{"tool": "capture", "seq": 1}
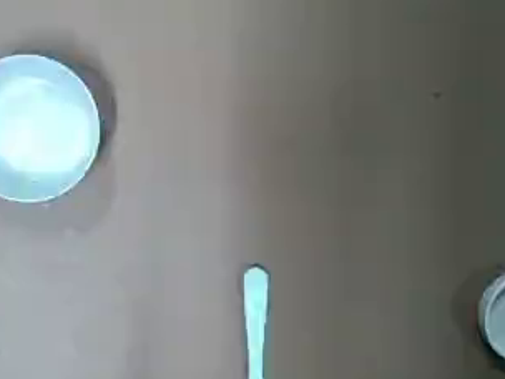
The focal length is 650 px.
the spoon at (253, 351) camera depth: 23.4 in
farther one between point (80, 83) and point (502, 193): Point (502, 193)
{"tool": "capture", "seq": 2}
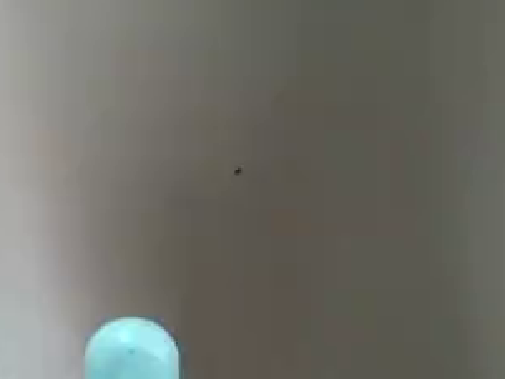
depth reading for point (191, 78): 12.6 in
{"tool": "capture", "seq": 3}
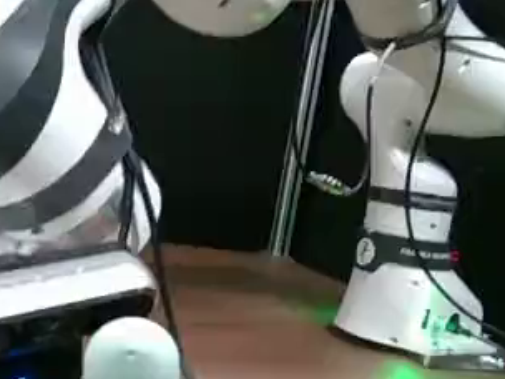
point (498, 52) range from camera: 32.8 in
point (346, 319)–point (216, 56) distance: 31.9 in
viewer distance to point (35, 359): 10.6 in
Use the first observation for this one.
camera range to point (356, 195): 23.5 in
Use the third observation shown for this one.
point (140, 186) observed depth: 14.9 in
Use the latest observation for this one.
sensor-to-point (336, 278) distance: 55.6 in
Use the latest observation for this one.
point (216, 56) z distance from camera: 59.8 in
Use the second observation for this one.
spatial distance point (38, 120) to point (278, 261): 5.4 in
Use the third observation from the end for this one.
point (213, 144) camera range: 22.7 in
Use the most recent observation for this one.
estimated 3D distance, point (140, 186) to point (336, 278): 42.6 in
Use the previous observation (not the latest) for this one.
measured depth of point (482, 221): 13.6 in
